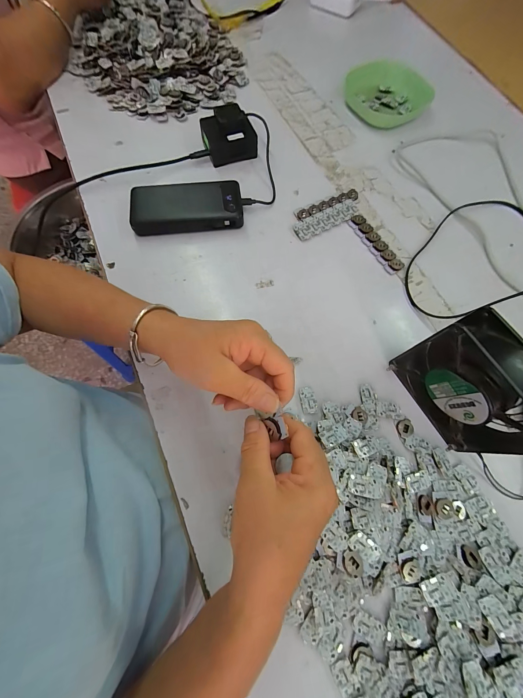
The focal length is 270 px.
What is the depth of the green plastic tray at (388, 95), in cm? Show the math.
Edge pixels: (344, 95), (434, 95)
Real span ~ 16.4 cm
Span in pixels = 434 - 344 = 90 px
Depth = focal length * real span / span in pixels = 270 * 16.4 / 90 = 49.2 cm
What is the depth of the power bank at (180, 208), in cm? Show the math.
Edge pixels: (129, 212), (242, 204)
Real span ~ 16.5 cm
Span in pixels = sqrt((242 - 129)**2 + (212 - 204)**2) = 113 px
Depth = focal length * real span / span in pixels = 270 * 16.5 / 113 = 39.4 cm
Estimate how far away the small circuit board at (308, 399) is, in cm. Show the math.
Edge pixels: (304, 387), (311, 414)
Real span ~ 3.3 cm
Span in pixels = sqrt((311 - 304)**2 + (414 - 387)**2) = 28 px
Depth = focal length * real span / span in pixels = 270 * 3.3 / 28 = 31.8 cm
